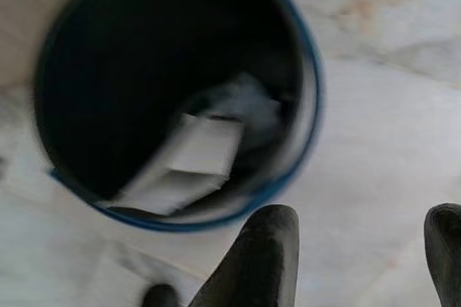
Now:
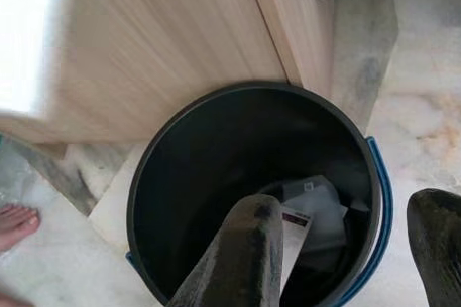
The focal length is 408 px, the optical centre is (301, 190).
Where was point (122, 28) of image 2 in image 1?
out of view
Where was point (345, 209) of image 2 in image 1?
[277, 104]
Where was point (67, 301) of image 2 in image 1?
[5, 274]
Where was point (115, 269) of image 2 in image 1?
[50, 226]
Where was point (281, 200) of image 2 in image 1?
[209, 106]
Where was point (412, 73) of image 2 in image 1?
out of view
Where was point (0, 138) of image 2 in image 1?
out of view
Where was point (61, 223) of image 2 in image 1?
out of view
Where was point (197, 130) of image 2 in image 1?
[91, 24]
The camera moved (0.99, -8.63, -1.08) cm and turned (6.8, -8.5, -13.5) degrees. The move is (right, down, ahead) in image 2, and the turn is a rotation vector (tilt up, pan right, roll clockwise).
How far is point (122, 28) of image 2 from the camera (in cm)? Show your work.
In image 1: out of view, so can't triangulate
Depth by eye ≈ 35.3 cm
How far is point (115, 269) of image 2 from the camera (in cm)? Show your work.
In image 1: (50, 226)
Lens distortion: small
Corrected for the turn = (50, 226) rotated by (-6.8, 8.5, 13.5) degrees = (118, 221)
Disparity in y = 221 − 269 = -48 px
Pixels from centre = 221 − 190 = 31 px
Depth = (focal length × move down − pixels from centre × move ahead) / disparity = (408 × (-8.63) − 31 × (-1.08)) / (-48) = (-3521.04 − (-33.48)) / (-48) = -3487.56 / (-48) = 72.7 cm
